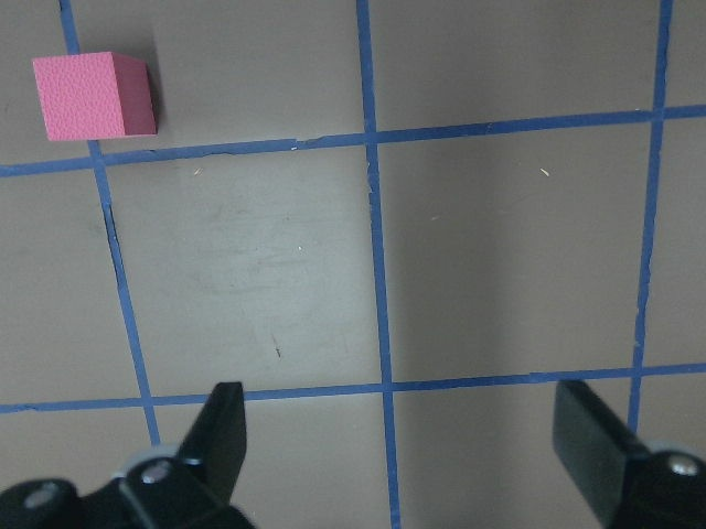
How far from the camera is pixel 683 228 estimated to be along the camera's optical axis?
1.468 feet

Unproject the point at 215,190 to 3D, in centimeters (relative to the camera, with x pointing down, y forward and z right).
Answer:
(-6.3, 44.5, -12.6)

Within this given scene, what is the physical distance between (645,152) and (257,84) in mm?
327

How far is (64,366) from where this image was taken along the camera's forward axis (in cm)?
49.7

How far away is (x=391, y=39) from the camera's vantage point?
16.10 inches

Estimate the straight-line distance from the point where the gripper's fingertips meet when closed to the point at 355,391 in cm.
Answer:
35.1

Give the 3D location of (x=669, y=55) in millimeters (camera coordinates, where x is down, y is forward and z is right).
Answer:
(-165, 408, 244)

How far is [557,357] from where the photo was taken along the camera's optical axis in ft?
1.589

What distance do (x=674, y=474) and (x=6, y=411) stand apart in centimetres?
59.9

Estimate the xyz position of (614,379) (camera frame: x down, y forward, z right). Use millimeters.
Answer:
(111, 490, 240)

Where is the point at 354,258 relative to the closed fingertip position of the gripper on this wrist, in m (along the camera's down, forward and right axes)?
(-0.042, 0.302, -0.018)

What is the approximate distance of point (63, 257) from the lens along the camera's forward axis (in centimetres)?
46.6

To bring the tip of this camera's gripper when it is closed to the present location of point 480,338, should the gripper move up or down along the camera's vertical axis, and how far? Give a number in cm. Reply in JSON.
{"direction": "down", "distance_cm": 3.2}

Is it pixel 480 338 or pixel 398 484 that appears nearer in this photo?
pixel 480 338

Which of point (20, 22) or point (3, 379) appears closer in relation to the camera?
point (20, 22)

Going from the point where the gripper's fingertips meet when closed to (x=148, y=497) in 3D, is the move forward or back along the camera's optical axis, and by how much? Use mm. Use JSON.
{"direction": "back", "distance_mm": 68}

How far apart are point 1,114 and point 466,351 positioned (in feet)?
1.491

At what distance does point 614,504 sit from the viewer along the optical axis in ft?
0.320

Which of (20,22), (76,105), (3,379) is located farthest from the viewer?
(3,379)

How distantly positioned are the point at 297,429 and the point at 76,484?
0.801 ft

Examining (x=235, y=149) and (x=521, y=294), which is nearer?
(x=235, y=149)

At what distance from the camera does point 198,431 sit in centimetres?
11.5

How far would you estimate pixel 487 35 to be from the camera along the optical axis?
40.7 centimetres

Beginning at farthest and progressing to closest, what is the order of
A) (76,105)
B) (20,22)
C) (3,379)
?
(3,379) → (20,22) → (76,105)

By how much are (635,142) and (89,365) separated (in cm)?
53.3

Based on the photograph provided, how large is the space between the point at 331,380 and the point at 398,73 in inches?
11.20

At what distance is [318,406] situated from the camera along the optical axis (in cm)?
50.4
